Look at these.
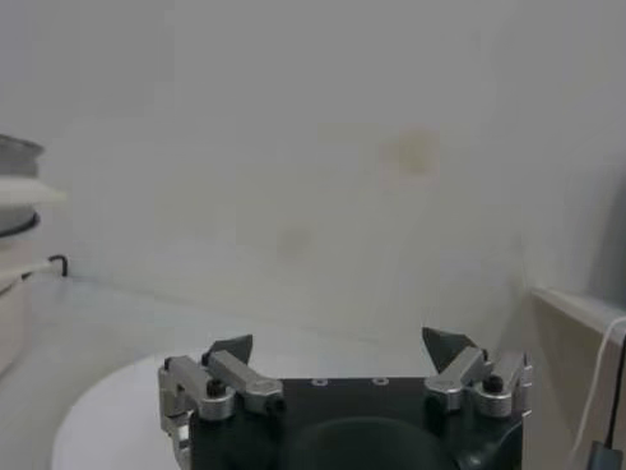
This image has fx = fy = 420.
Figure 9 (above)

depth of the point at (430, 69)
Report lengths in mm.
648 mm
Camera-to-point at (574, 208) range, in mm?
673 mm
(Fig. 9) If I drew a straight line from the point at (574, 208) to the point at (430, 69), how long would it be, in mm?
325 mm
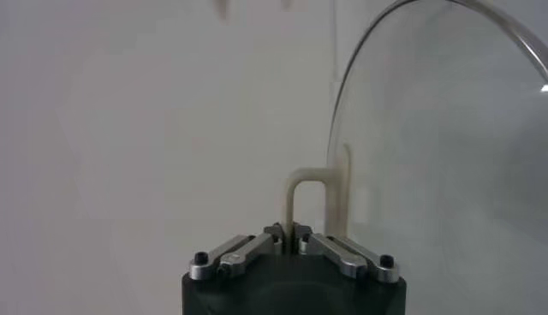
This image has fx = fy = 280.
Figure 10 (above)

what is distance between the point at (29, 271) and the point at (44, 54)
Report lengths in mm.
459 mm
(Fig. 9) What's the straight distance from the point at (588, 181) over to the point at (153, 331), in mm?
703 mm
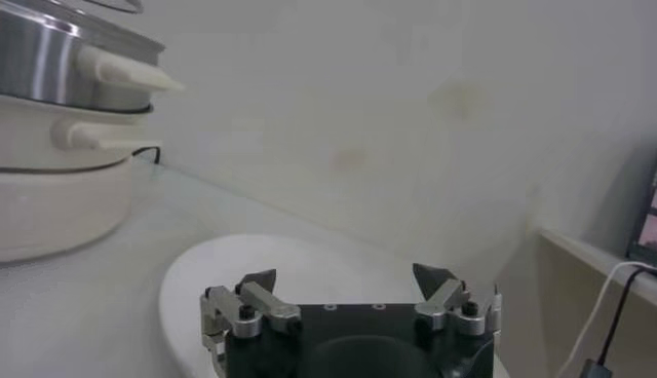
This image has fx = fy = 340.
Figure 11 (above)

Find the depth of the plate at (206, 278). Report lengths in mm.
351 mm
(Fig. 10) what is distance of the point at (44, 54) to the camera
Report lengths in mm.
535 mm
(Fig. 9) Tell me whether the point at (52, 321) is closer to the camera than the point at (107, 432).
no
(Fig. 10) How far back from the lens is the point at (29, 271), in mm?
605 mm
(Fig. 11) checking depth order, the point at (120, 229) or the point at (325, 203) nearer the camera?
the point at (120, 229)
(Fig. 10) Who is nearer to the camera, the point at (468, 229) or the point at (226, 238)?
the point at (468, 229)
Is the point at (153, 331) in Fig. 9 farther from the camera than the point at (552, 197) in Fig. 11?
no
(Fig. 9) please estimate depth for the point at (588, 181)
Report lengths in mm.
667 mm
